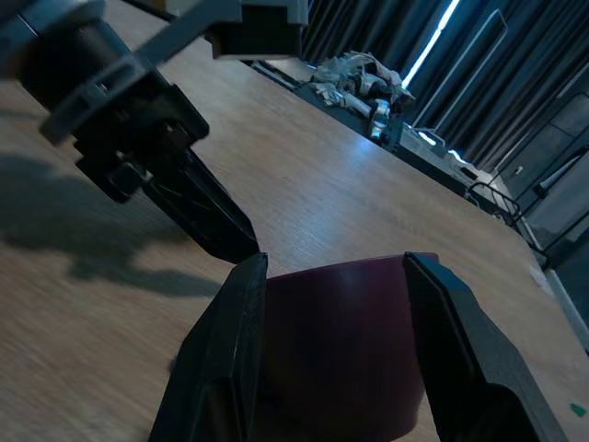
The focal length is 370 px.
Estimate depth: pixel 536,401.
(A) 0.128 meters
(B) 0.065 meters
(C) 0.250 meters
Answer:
B
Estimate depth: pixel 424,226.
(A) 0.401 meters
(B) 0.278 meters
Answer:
A
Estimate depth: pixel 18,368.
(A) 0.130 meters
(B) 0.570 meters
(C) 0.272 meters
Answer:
A
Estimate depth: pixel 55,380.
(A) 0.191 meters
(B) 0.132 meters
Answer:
B
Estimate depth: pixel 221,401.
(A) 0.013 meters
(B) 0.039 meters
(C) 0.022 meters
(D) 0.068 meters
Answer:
D
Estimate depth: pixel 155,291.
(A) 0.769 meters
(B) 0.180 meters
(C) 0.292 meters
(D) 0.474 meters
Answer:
B
